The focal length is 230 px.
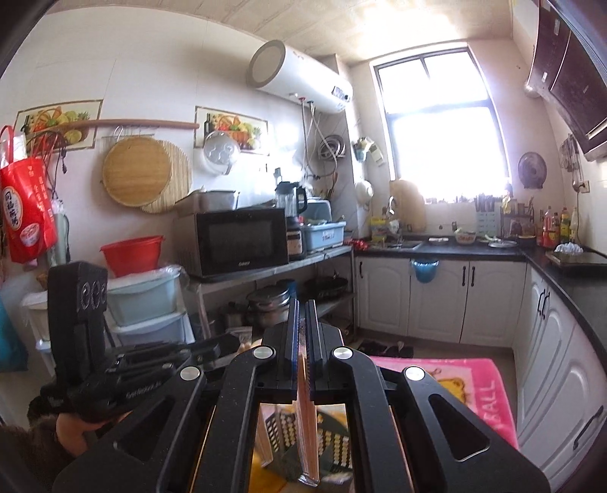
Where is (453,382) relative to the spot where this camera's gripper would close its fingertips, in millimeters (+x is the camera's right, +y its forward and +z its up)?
(397, 308, -312)

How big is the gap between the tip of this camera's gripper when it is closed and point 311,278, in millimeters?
1774

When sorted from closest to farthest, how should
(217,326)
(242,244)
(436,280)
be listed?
1. (242,244)
2. (217,326)
3. (436,280)

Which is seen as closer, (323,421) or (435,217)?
(323,421)

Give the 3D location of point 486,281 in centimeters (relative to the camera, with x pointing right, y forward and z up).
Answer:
(113.7, 108.9, -19.6)

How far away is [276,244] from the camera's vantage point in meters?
1.016

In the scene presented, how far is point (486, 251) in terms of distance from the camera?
1124mm

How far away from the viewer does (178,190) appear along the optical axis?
42.61 inches

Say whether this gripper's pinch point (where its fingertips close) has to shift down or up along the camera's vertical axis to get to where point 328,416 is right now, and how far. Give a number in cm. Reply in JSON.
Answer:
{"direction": "down", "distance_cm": 20.7}

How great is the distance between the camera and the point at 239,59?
4.276 ft

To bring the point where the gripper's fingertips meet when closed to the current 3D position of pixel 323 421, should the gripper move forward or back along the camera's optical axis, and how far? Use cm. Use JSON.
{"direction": "forward", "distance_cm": 15.2}

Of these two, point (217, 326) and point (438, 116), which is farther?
point (438, 116)

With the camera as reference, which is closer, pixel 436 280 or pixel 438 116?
pixel 436 280

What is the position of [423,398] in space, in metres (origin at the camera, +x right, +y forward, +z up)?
(0.037, 0.053, -0.045)

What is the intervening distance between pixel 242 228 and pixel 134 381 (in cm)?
88.1

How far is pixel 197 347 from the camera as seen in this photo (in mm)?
162

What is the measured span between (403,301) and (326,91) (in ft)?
5.501

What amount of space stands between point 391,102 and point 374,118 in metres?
0.299

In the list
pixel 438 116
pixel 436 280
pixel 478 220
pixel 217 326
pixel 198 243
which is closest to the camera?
pixel 198 243

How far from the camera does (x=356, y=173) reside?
1.926 meters

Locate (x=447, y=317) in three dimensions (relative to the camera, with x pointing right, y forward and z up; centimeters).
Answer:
(97.7, 129.2, -45.3)

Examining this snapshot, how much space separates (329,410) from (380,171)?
2.104 meters

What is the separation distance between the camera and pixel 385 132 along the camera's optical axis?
75.91 inches

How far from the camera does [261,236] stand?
98.9cm

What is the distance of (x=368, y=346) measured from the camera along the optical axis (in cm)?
160.7

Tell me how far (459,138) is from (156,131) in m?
2.295

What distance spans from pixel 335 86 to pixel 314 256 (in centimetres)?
137.6
